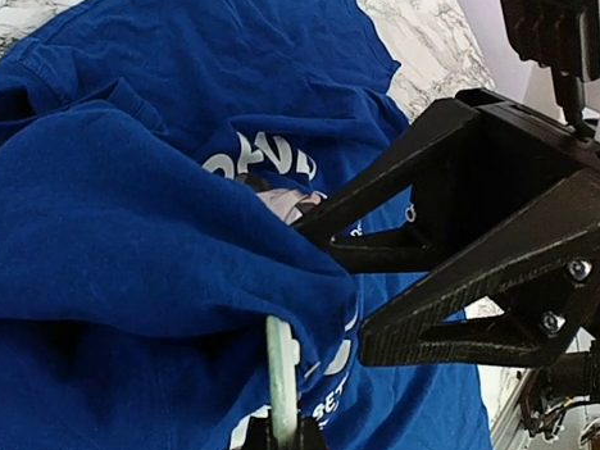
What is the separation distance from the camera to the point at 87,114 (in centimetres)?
12.0

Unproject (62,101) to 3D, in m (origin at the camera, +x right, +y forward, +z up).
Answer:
(-0.107, 0.169, 0.055)

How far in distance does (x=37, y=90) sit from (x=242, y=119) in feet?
0.35

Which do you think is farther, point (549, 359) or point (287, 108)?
point (287, 108)

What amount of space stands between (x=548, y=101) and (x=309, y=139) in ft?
0.54

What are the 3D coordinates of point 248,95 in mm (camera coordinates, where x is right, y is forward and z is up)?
(-32, 262, 81)

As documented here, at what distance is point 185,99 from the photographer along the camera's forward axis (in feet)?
0.75

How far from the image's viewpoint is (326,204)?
12.7 centimetres

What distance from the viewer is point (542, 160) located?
0.12 metres

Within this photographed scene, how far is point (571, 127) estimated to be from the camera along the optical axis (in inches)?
5.09

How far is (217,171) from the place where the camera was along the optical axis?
0.697 ft

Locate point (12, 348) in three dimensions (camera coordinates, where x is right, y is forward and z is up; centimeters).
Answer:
(-9.4, 11.7, -4.2)

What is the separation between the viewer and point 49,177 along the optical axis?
0.11m

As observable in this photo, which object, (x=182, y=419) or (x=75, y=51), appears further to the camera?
(x=75, y=51)

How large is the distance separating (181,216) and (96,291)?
0.102ft

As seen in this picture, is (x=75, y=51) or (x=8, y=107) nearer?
(x=8, y=107)

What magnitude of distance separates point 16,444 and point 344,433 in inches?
7.64

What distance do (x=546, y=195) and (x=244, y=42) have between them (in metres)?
0.22

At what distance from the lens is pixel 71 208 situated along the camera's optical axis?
110 mm

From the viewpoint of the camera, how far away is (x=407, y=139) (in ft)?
0.45

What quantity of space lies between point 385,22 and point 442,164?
0.34 meters

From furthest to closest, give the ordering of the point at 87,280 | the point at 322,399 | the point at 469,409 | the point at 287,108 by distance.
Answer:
the point at 469,409 → the point at 287,108 → the point at 322,399 → the point at 87,280

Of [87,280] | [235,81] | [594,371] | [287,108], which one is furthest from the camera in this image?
[594,371]
